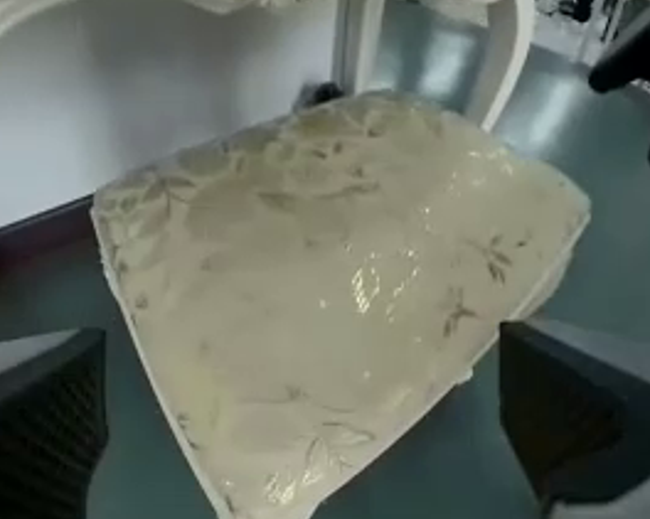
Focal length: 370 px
Input: How far back from the surface at (501, 94) is the surface at (432, 60) along the optical axis, in millimetres? Number only.
Output: 1166
Input: How far back from the surface at (272, 227) is the surface at (328, 52) along the optical axis, in millimetres? Number only.
Output: 570
Input: How far back from the surface at (582, 217) is the surface at (328, 62) along the optical axis, in millimetres? Number only.
Output: 544
Input: Report the point-to-point distance between the surface at (501, 94) and the surface at (272, 227). Measure in millimetres. Number only.
Output: 543
Input: How far from the camera would you say the surface at (82, 193) is, in millimetres? Number only.
Output: 650
